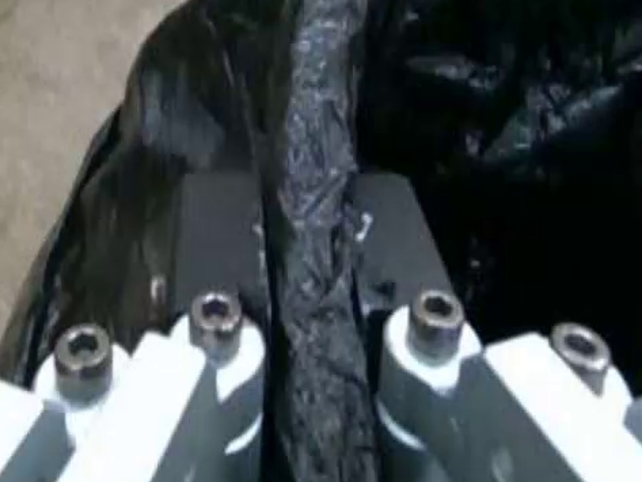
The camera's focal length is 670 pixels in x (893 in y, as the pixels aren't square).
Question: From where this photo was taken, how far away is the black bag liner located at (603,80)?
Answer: 8.2 inches

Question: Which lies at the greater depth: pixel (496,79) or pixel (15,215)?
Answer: Pixel (15,215)

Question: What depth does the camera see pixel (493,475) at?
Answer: 2.9 inches

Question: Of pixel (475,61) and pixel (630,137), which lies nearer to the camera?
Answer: Pixel (475,61)

